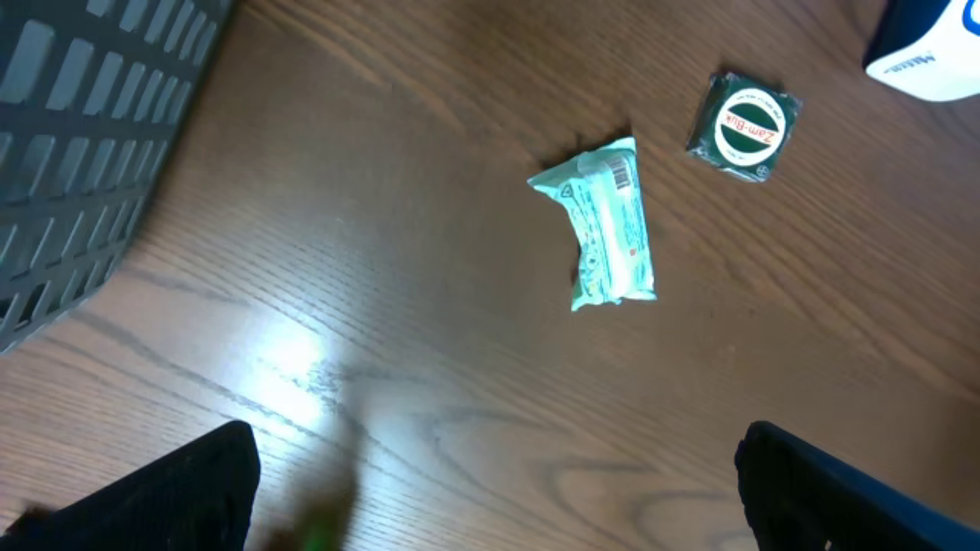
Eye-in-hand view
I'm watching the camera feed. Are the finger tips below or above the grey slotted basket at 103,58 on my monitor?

below

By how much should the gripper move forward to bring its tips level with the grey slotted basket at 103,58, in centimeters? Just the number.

14.7

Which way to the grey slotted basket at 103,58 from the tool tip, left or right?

left

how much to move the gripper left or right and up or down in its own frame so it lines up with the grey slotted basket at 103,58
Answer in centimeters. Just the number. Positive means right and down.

(-15.8, -6.4)

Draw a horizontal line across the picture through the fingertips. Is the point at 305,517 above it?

no

